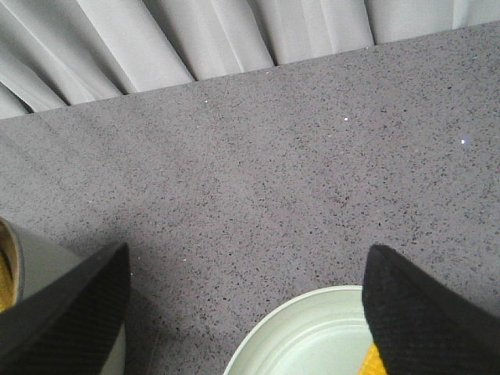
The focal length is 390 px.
1. Which direction, left or right, aligns the end effector with the green plate? Reply in plain English.
The green plate? right.
2. Looking through the wrist camera, do I go up or down to face the green plate head-on? Reply in plain English.
Down in the wrist-cam view.
3. how far ahead along the gripper direction is the green plate
(Unit: cm) Reply in plain English.
Approx. 13.0 centimeters.
